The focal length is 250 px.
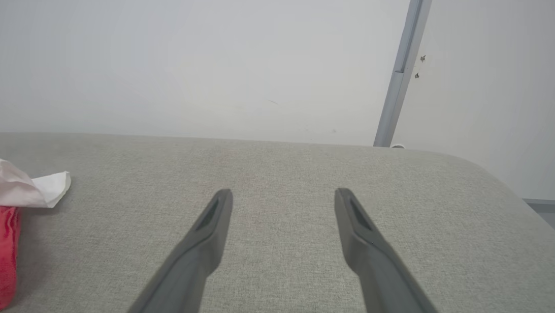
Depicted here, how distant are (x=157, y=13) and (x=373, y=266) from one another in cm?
56.9

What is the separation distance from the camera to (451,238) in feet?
0.841

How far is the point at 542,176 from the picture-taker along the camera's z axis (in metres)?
0.702

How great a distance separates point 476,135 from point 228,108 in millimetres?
632

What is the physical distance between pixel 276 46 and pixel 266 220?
0.380 m

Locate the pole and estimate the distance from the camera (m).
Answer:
(405, 61), 0.531 m

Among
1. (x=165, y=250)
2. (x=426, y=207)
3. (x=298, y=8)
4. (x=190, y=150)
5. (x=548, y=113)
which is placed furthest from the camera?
(x=548, y=113)

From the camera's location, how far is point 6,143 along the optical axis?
0.392m

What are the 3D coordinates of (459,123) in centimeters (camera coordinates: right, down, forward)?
(45.6, -8.2, 61.6)

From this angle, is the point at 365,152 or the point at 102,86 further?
the point at 102,86

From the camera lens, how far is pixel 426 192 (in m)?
0.323

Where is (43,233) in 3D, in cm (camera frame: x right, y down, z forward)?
(-22.5, 7.4, 23.3)

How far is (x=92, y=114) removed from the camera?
0.578 meters

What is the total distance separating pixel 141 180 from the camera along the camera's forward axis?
30.5 cm

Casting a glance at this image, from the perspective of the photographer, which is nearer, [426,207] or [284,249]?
[284,249]

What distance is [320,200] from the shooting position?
0.292m

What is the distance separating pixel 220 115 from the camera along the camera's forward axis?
58.3 centimetres

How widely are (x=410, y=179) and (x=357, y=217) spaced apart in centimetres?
30.6
